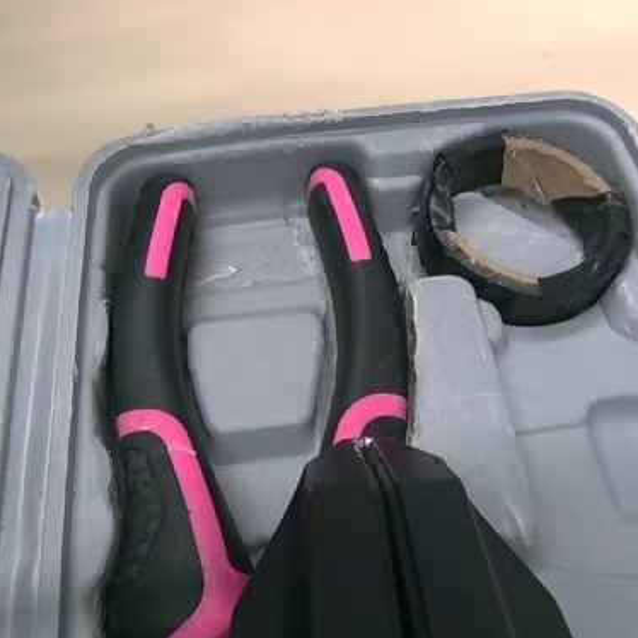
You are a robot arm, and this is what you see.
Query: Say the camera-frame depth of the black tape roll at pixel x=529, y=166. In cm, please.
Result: 14.7 cm
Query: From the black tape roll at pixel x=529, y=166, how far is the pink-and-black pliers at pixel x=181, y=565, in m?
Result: 0.112 m
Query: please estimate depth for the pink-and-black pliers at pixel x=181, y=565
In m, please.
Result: 0.101 m
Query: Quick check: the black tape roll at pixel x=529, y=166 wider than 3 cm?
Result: yes
